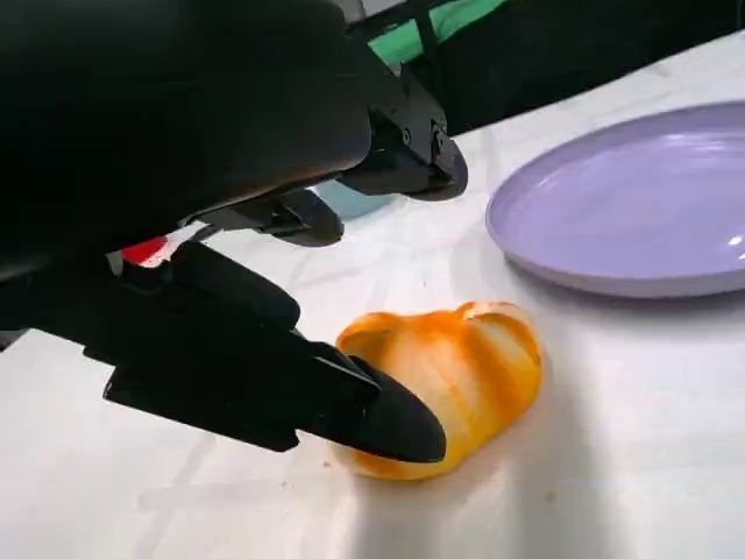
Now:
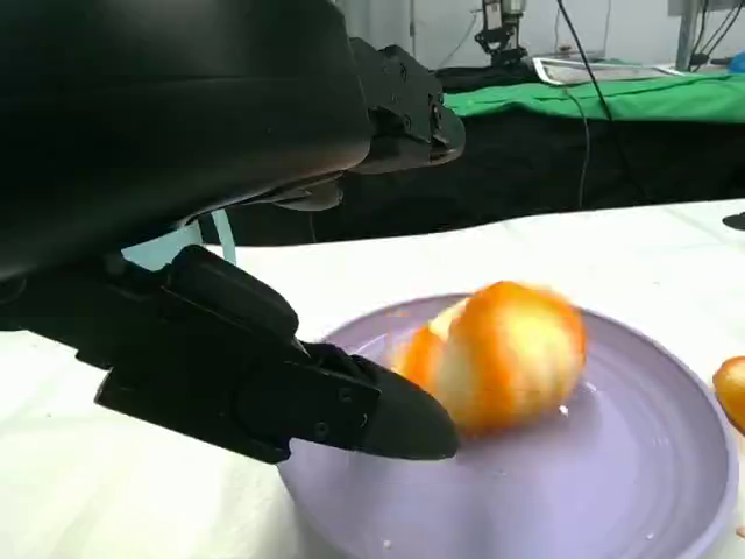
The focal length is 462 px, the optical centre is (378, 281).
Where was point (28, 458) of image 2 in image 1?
[318, 301]
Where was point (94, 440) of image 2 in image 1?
[358, 285]
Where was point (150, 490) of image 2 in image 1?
[413, 300]
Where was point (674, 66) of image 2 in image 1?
out of view
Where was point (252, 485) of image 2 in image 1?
[488, 283]
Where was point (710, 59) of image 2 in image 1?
out of view
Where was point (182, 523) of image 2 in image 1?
hidden
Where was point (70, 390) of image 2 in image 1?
[323, 264]
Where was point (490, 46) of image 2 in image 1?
out of view
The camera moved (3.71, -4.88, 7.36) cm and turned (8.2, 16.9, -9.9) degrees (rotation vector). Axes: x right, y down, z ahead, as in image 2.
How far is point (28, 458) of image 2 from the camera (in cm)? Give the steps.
In image 1: (318, 301)
Lens distortion: small
Corrected for the turn = (318, 301) rotated by (-8.2, -16.9, 9.9) degrees = (159, 349)
Shift in x = 159 - 28 = 131 px
Pixels from centre = 159 - 378 = -219 px
Depth = (focal length × move right - pixels from centre × move ahead) / shift = (462 × 3.71 - (-219) × 7.36) / 131 = (1714.02 - (-1611.84)) / 131 = 3325.86 / 131 = 25.4 cm
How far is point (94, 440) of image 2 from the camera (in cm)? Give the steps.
In image 1: (358, 285)
Lens distortion: small
Corrected for the turn = (358, 285) rotated by (-8.2, -16.9, 9.9) degrees = (208, 338)
Shift in x = 208 - 94 = 114 px
Pixels from centre = 208 - 378 = -170 px
Depth = (focal length × move right - pixels from centre × move ahead) / shift = (462 × 3.71 - (-170) × 7.36) / 114 = (1714.02 - (-1251.2)) / 114 = 2965.22 / 114 = 26.0 cm
